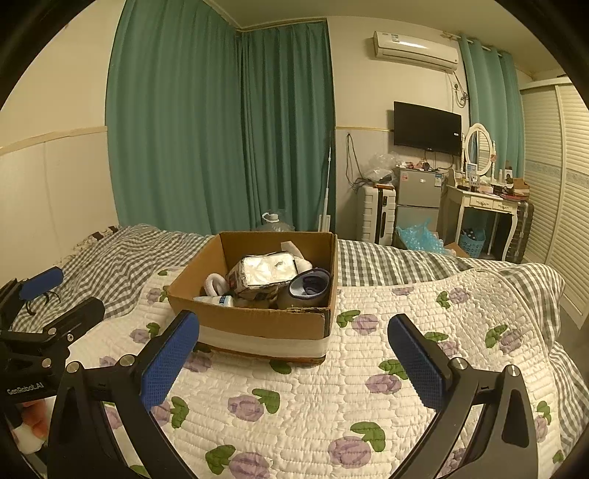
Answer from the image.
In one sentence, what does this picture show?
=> It shows a black gripper facing an open cardboard box of mixed items on a bed in a furnished bedroom.
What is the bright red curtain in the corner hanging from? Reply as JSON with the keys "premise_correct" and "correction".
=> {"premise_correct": false, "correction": "The curtains in the corner are green, not bright red."}
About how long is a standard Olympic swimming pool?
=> An Olympic swimming pool is 50 metres long.
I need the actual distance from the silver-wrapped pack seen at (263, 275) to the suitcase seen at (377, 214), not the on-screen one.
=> 160.9 cm
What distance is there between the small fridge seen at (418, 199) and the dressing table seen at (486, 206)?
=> 68.5 cm
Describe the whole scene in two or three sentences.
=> A bedroom is seen past a pair of black gripper jaws, with an open cardboard box of assorted items resting on a bed. The bed has a quilted floral cover and checked fabric around it. Behind it are long green curtains, a wall-mounted air conditioner and television, and a pale dressing table with an oval mirror.
